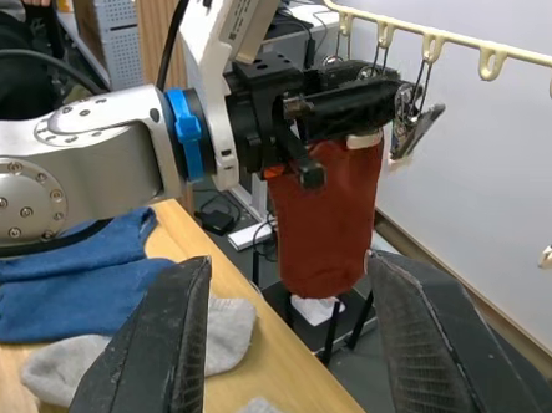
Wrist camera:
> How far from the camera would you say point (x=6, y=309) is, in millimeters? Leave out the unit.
405
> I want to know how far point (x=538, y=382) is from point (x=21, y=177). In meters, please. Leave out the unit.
0.217
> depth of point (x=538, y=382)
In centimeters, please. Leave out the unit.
6.4
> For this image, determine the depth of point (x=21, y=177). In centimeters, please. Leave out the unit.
21.6
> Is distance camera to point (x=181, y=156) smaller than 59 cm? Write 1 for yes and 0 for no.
1
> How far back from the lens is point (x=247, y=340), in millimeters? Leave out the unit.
384
